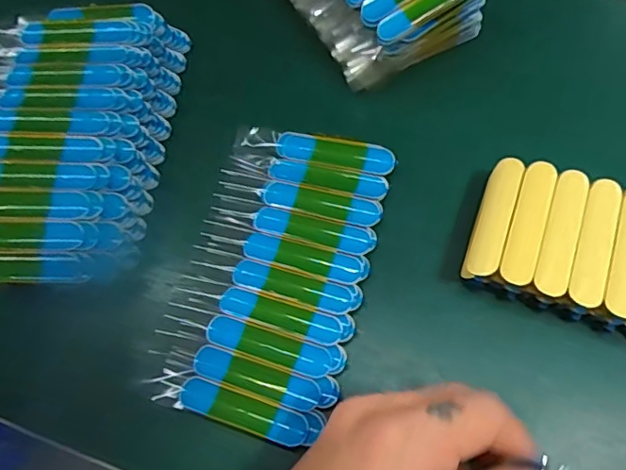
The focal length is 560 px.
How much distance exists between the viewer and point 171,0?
35.5cm

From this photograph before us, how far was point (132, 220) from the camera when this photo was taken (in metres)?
0.297

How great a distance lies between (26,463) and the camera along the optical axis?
88.1 cm

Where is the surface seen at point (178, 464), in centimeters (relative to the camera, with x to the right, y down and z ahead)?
(-6.0, 10.3, 25.5)

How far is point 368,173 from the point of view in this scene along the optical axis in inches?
11.46

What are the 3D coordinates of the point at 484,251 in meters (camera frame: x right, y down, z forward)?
(0.079, 0.008, 0.251)

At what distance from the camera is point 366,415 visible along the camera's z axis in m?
0.193

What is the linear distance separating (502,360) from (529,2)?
21.7cm

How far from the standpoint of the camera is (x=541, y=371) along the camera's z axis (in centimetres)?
25.5

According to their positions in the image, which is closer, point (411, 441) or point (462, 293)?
point (411, 441)

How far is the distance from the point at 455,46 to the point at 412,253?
5.25 inches

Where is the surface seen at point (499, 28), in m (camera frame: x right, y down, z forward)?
(0.113, -0.125, 0.329)

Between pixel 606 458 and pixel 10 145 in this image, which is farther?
pixel 10 145

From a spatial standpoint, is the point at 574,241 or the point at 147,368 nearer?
the point at 574,241

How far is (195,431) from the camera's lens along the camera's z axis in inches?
10.23

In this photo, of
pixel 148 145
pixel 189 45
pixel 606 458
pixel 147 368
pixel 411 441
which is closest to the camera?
pixel 411 441

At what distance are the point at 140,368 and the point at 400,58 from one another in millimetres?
211

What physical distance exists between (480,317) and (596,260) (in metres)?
0.060

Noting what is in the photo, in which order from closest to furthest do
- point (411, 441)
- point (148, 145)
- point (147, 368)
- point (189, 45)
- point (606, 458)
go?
point (411, 441)
point (606, 458)
point (147, 368)
point (148, 145)
point (189, 45)

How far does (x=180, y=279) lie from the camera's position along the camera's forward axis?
29.1 cm

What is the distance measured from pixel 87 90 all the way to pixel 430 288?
0.213 m

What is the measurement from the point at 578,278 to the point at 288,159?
0.529ft

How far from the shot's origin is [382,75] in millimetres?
310
